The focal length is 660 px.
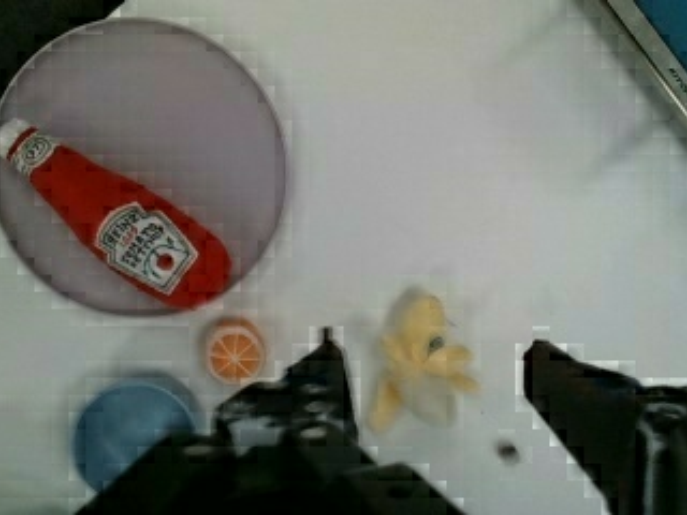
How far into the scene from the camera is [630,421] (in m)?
0.133

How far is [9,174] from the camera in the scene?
54.5 centimetres

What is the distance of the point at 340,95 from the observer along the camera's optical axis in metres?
0.578

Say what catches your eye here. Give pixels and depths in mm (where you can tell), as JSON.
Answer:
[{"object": "banana", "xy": [417, 359]}, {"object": "small blue bowl", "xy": [132, 428], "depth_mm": 553}, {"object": "round plate", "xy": [211, 119]}, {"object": "white bench", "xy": [447, 162]}, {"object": "ketchup bottle", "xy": [114, 230], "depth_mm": 502}, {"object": "orange slice", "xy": [232, 350]}]

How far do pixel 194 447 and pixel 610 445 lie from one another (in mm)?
88

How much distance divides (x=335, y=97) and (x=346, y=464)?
20.06 inches

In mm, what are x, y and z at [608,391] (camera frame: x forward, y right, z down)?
(143, 56, 28)

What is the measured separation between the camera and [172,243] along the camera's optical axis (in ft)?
1.668

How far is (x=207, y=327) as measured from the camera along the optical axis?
0.566 metres

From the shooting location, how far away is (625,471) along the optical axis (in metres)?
0.135

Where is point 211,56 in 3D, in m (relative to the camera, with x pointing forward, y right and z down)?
(0.565, -0.114, -0.173)

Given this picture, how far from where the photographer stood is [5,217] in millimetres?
542

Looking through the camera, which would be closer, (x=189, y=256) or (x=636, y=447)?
(x=636, y=447)

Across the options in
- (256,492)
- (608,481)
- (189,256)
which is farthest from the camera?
(189,256)

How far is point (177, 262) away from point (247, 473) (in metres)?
0.418

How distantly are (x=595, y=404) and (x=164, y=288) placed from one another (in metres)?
0.409

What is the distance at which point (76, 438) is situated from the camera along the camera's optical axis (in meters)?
0.553

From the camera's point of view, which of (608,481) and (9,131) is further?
(9,131)
